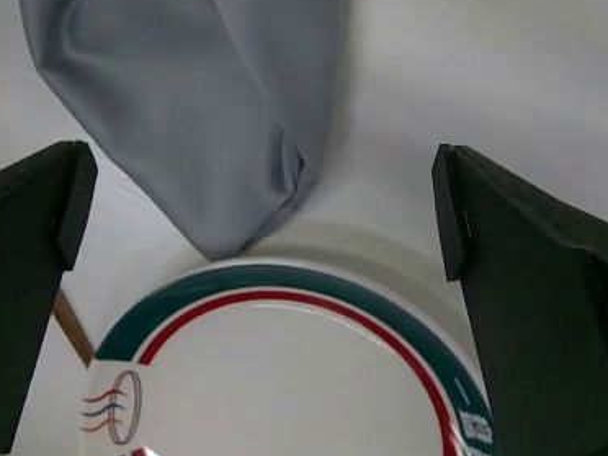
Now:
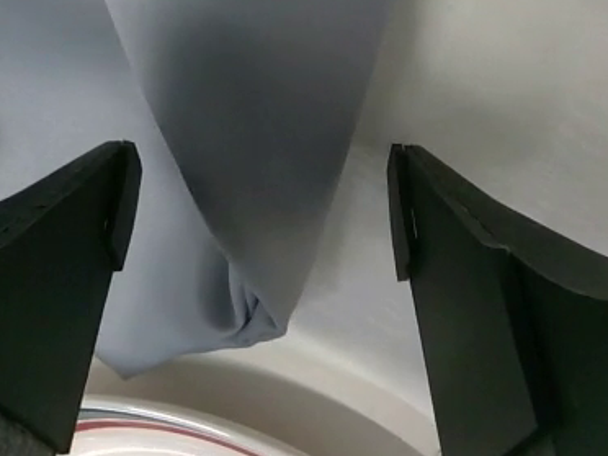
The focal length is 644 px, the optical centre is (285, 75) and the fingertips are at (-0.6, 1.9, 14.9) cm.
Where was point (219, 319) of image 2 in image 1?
[279, 188]
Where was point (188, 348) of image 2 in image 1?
[261, 222]
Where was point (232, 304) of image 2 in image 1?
[284, 177]
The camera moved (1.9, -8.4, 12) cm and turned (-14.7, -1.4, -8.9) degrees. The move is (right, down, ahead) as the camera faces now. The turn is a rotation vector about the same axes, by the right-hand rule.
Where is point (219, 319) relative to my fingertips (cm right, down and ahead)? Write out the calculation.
Same point in image 1: (279, 188)
Lens distortion: small
Without the rotation = (279, 188) rotated by (14.7, 1.4, 8.9) degrees = (290, 21)
Shift in y = 21 - 319 = -298 px
Pixels from centre = 21 - 75 = -54 px
Depth = (focal length * move down - pixels from centre * move ahead) / shift = (644 * (-8.4) - (-54) * 12) / (-298) = (-5409.6 - (-648)) / (-298) = -4761.6 / (-298) = 16.0 cm
Right of the camera = (x - centre x) * depth / focal length = (219 - 285) * 16.0 / 644 = -1.6 cm
Down from the camera = (y - centre y) * depth / focal length = (319 - 75) * 16.0 / 644 = 6.1 cm
From the fingertips = (right, down, depth) - fingertips = (-1.6, 6.1, 16.0) - (-0.6, 1.9, 14.9) = (-1.0, 4.2, 1.1) cm
Would closing now pinch that exact spot? no
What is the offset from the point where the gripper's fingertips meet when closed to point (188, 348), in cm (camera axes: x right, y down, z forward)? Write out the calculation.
Same point in image 1: (261, 222)
Lens distortion: small
Without the rotation = (261, 222) rotated by (14.7, 1.4, 8.9) degrees = (268, 51)
Shift in y = 51 - 348 = -297 px
Pixels from centre = 51 - 75 = -24 px
Depth = (focal length * move down - pixels from centre * move ahead) / shift = (644 * (-8.4) - (-24) * 12) / (-297) = (-5409.6 - (-288)) / (-297) = -5121.6 / (-297) = 17.2 cm
Right of the camera = (x - centre x) * depth / focal length = (188 - 285) * 17.2 / 644 = -2.6 cm
Down from the camera = (y - centre y) * depth / focal length = (348 - 75) * 17.2 / 644 = 7.3 cm
From the fingertips = (right, down, depth) - fingertips = (-2.6, 7.3, 17.2) - (-0.6, 1.9, 14.9) = (-2.0, 5.4, 2.3) cm
Would closing now pinch that exact spot? no
